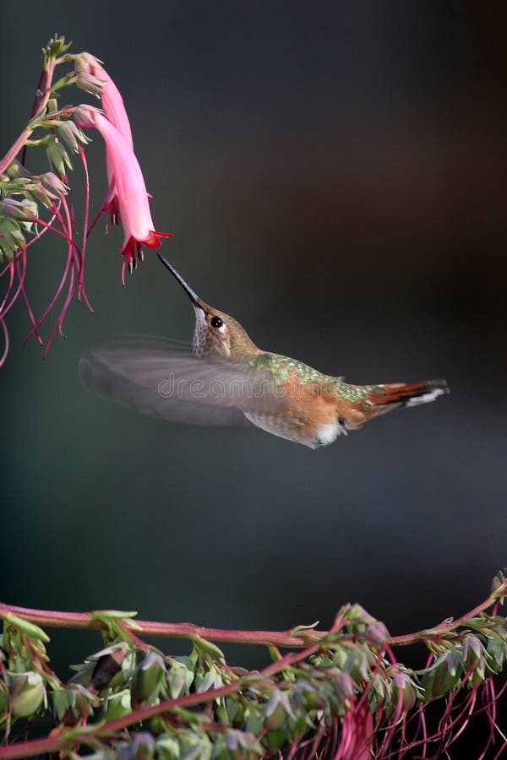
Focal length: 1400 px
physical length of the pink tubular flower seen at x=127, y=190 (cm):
3.8
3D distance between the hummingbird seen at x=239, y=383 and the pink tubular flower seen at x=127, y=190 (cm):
7.9
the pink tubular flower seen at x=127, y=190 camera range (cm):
33.6
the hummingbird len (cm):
10.4
